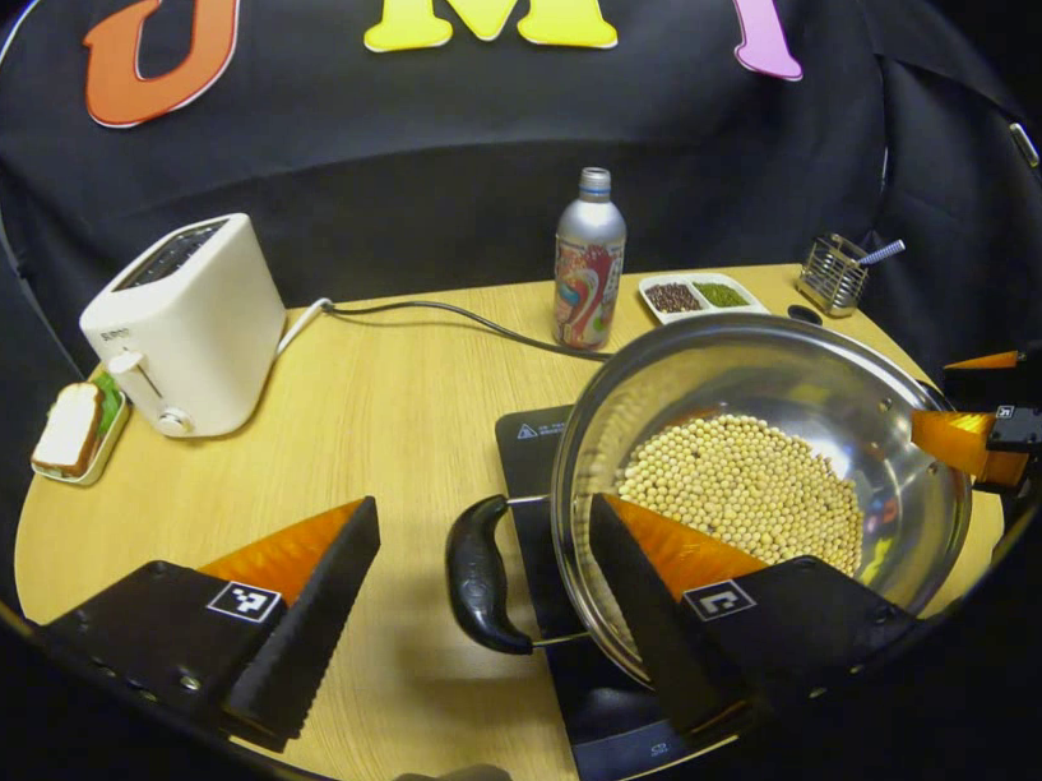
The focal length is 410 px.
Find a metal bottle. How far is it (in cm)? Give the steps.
Position in the image: (588, 260)
Opposite edges: (555, 257), (624, 260)
Apparent size = sqrt((624 - 555)^2 + (260 - 257)^2) = 69 px
Actual size: about 5.6 cm
Depth = focal length * actual size / apparent size = 410 * 5.6 / 69 = 33.3 cm
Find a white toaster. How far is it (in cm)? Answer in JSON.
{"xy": [190, 322], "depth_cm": 22.4}
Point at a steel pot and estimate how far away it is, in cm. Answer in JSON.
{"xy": [828, 380], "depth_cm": 19.5}
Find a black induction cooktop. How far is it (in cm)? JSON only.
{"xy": [532, 447], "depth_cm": 23.8}
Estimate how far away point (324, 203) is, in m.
0.488
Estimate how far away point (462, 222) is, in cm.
55.0
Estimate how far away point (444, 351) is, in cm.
36.7
